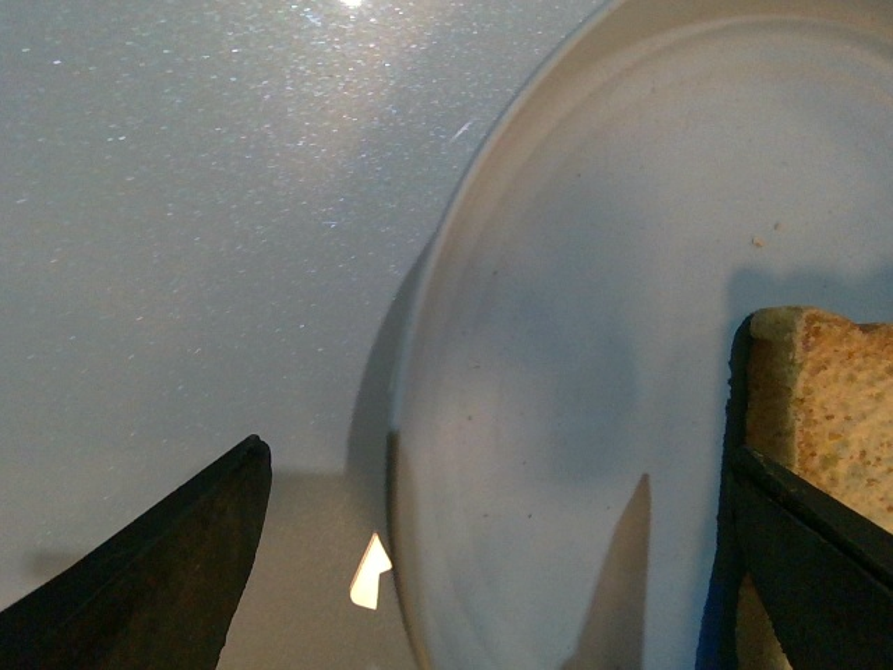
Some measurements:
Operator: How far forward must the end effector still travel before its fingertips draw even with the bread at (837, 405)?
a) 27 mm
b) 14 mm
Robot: b
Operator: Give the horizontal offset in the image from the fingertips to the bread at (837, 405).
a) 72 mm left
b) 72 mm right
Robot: b
